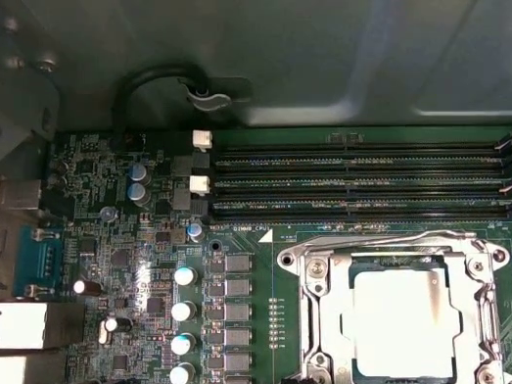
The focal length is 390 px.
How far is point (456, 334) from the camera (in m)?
0.159
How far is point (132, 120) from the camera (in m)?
0.176
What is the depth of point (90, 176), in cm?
18.1
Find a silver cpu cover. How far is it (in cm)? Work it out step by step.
Pixel: (400, 337)
Endpoints: (301, 329), (497, 319)
Size in pixels = sqrt((497 - 301)^2 + (329 - 319)^2) = 196 px
Actual size ≈ 8.2 cm
Depth = focal length * actual size / size in pixels = 390 * 8.2 / 196 = 16.3 cm
